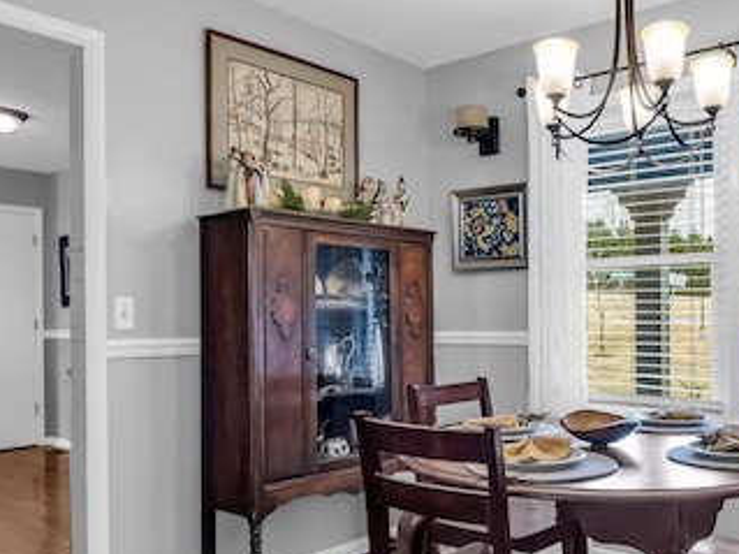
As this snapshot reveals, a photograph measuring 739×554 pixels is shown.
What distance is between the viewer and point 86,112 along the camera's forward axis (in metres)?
2.86

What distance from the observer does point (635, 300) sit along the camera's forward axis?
3183 millimetres

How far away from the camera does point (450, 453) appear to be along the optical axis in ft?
5.25

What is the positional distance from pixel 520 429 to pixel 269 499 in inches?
44.0

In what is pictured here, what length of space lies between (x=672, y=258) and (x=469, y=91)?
4.61 ft

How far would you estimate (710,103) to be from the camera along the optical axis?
1.96m

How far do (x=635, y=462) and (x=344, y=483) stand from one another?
1.52 m

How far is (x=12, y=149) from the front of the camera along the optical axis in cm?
644

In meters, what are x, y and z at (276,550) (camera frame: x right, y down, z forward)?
(-0.37, 1.17, 3.26)

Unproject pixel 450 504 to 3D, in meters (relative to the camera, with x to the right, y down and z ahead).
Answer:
(0.18, 0.51, 1.65)

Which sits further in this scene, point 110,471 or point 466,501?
point 110,471

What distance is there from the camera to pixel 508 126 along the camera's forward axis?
3670 mm

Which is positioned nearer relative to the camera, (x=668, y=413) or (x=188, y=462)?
(x=668, y=413)

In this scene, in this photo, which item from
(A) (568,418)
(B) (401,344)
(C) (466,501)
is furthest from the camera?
(B) (401,344)

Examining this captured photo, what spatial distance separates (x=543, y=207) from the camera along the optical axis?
133 inches

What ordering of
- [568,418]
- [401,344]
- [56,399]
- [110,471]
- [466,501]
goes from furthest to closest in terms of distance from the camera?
[56,399], [401,344], [110,471], [568,418], [466,501]

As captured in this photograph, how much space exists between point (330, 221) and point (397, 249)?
0.38 metres

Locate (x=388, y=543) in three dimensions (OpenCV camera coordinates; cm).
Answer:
(5, 66, 184)

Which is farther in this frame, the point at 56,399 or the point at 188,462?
the point at 56,399

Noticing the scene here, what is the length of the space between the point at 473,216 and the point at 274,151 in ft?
3.36

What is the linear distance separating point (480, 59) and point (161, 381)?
2161mm

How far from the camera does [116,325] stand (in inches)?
113

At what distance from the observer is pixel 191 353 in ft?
10.0
